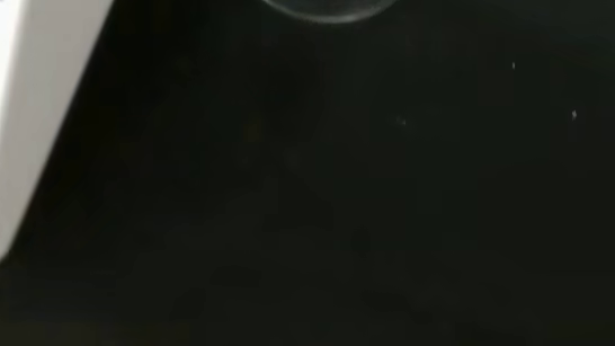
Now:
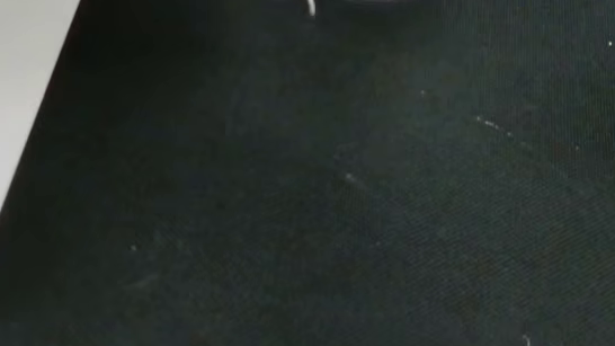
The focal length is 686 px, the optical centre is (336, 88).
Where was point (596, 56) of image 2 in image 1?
[501, 76]
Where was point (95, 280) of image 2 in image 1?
[107, 219]
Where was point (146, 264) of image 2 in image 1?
[143, 211]
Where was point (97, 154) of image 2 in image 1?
[113, 131]
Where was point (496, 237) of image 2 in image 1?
[398, 211]
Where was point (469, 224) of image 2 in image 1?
[379, 200]
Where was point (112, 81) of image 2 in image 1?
[126, 76]
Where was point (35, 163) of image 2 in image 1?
[69, 134]
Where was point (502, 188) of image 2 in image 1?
[409, 175]
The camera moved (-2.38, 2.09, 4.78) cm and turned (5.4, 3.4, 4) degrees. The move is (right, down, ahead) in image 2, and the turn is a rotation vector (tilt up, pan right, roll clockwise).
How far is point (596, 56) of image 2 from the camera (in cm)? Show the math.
Match in image 1: (501, 76)
Lens distortion: small
Without the rotation = (501, 76) rotated by (-5.4, -3.4, -4) degrees = (460, 131)
Disparity in x = 460 - 596 = -136 px
Pixels from centre = 460 - 336 = 124 px
Depth = (focal length * move right - pixels from centre * move ahead) / disparity = (686 * (-2.38) - 124 * 4.78) / (-136) = (-1632.68 - 592.72) / (-136) = -2225.4 / (-136) = 16.4 cm
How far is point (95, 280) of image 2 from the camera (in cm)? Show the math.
Match in image 1: (107, 219)
Lens distortion: small
Without the rotation = (107, 219) rotated by (-5.4, -3.4, -4) degrees = (67, 309)
Disparity in y = 309 - 280 = 29 px
Pixels from centre = 309 - 88 = 221 px
Depth = (focal length * move down - pixels from centre * move ahead) / disparity = (686 * 2.09 - 221 * 4.78) / 29 = (1433.74 - 1056.38) / 29 = 377.36 / 29 = 13.0 cm
